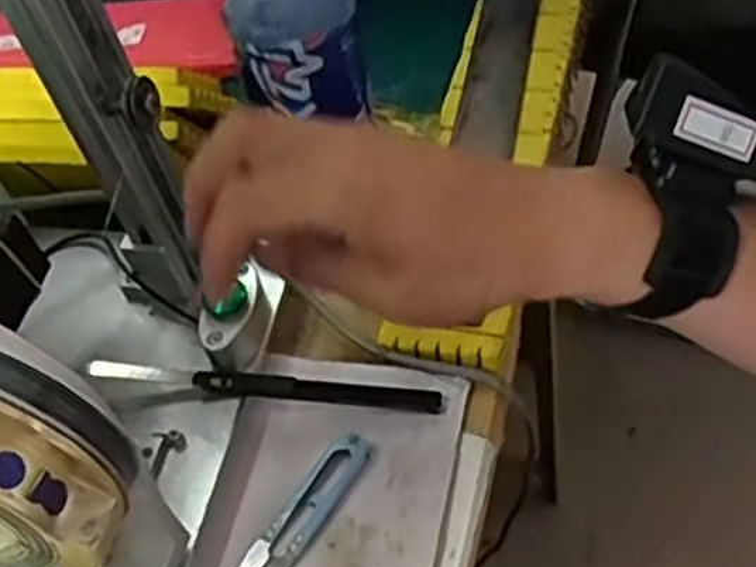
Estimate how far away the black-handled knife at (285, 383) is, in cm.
47.7
